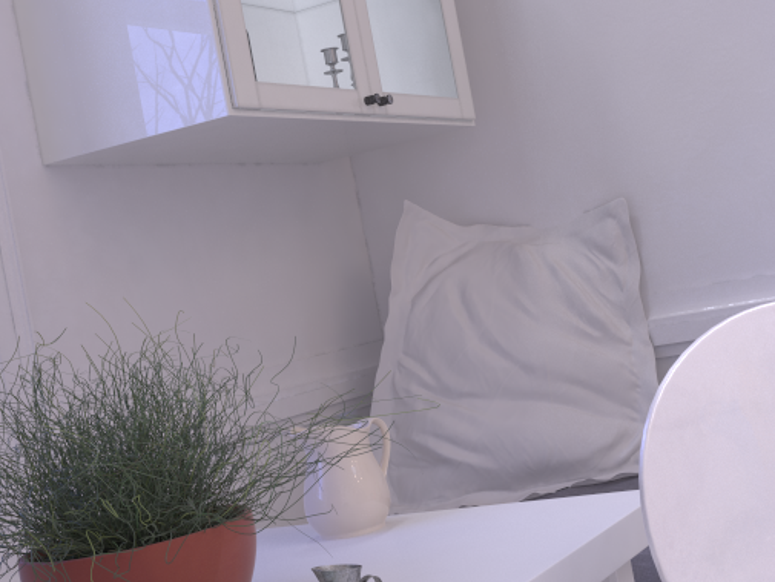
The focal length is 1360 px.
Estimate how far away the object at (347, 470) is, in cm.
183.1
